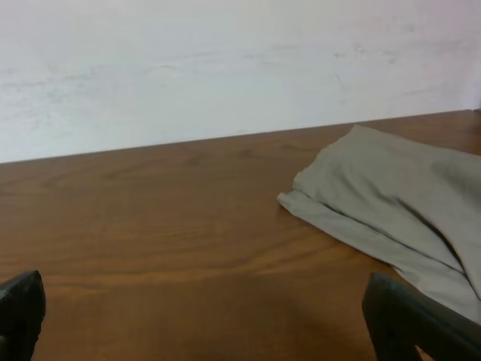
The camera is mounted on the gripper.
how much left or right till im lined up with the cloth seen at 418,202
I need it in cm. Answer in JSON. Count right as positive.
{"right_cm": 24.1}

